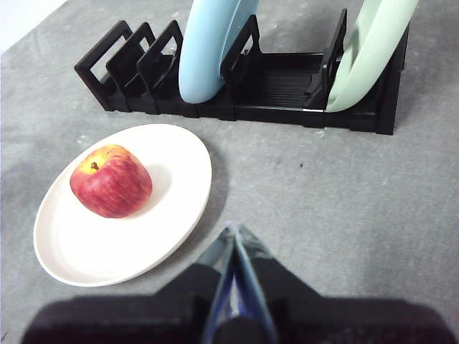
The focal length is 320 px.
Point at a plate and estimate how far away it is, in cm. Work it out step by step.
Pixel: (84, 249)
Edge pixels: (47, 271), (199, 140)
Size in the image = √((199 − 47)² + (271 − 140)²) = 201 px
True size ≈ 19.7 cm
Depth = focal length × true size / size in the image = 320 × 19.7 / 201 = 31.4 cm
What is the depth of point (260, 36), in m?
0.514
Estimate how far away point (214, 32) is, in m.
0.291
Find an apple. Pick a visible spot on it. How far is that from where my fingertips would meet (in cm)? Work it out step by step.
Where the fingertips would meet: pixel (234, 233), depth ≈ 13.4 cm
Apple: pixel (110, 182), depth ≈ 30.6 cm
Ahead = object depth − fingertip depth = 30.6 − 13.4 = 17.2 cm
Right of the fingertips ≈ -11.7 cm
Down from the fingertips ≈ -1.5 cm
Distance = √(ahead² + right² + down²) = √(17.2² + (-11.7)² + (-1.5)²) = 20.9 cm
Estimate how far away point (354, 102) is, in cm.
29.4
